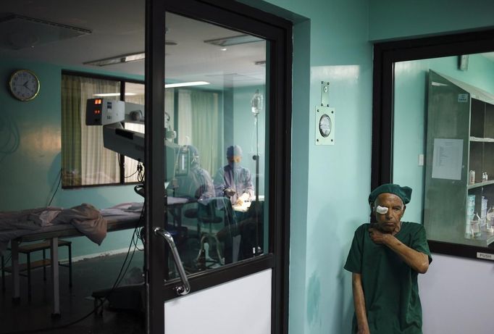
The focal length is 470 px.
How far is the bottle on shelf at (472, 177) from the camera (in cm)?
277.1
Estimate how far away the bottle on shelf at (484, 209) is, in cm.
275.6
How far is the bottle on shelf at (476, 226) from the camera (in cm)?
276.4
